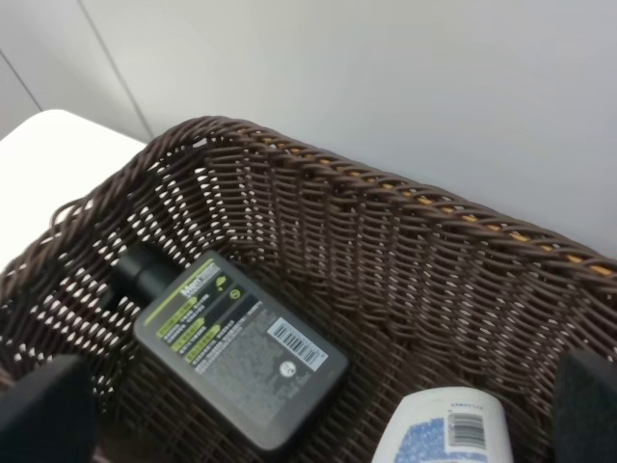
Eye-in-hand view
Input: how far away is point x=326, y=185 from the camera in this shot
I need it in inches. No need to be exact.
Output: About 12 in from the camera.
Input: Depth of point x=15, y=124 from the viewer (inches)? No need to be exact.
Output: It's about 31 in away.
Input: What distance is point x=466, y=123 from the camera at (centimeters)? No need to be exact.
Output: About 28 cm from the camera.
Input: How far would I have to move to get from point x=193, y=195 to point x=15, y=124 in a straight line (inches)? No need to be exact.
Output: 21 in
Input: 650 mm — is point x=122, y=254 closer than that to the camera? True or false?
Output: True.
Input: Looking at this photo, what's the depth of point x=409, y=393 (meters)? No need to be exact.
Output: 0.31 m or so.
